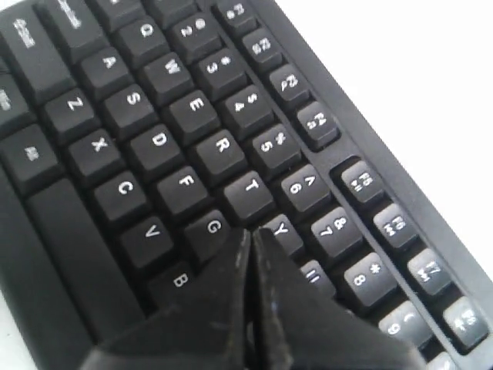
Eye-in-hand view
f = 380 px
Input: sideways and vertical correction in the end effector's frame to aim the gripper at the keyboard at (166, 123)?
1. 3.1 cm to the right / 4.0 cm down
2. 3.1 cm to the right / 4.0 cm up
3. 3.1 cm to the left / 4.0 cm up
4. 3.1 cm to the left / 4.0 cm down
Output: 3
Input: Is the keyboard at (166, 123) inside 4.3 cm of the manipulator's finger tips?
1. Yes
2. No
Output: 2
